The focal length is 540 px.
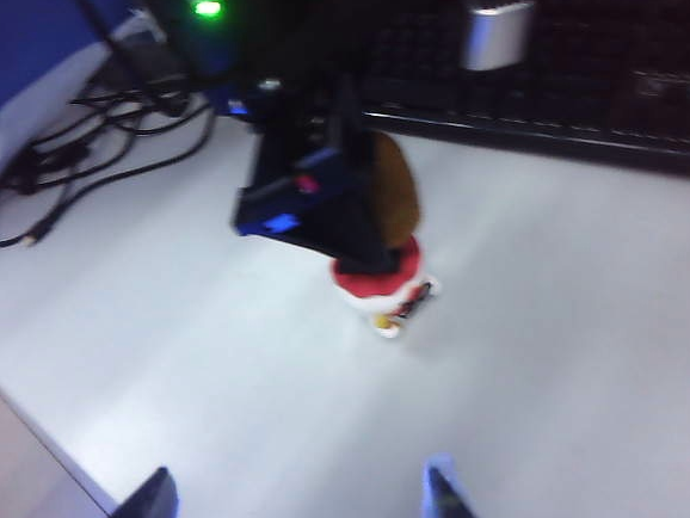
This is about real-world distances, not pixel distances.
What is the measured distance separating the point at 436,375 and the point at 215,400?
130 mm

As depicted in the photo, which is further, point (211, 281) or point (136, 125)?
point (136, 125)

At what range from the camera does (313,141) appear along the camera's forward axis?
0.608ft

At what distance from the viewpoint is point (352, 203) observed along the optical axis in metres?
0.217

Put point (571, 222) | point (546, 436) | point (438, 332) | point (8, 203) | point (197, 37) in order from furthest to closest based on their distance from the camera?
point (8, 203), point (571, 222), point (438, 332), point (546, 436), point (197, 37)

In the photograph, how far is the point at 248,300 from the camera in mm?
364

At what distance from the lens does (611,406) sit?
10.68 inches

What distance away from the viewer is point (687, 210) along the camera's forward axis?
0.333 meters

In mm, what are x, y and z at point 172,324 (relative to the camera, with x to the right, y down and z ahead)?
(-116, 44, 366)

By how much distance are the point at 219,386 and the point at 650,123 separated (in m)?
0.313

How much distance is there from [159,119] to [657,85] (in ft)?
1.385

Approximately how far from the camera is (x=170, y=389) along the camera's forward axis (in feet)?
1.097

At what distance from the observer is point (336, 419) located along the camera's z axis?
0.298 meters

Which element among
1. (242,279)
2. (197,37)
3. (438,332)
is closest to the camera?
(197,37)

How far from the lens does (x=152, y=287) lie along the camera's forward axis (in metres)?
0.392

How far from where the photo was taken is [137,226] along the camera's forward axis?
0.438m

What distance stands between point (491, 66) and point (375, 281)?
131 mm

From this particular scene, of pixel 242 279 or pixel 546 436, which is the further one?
pixel 242 279

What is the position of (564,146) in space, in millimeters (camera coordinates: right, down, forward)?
(149, -77, 369)

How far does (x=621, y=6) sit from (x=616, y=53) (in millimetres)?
49

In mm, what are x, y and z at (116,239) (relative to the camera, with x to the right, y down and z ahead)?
(-181, -16, 433)

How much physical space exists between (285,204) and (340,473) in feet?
0.533

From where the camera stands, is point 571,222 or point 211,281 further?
point 211,281
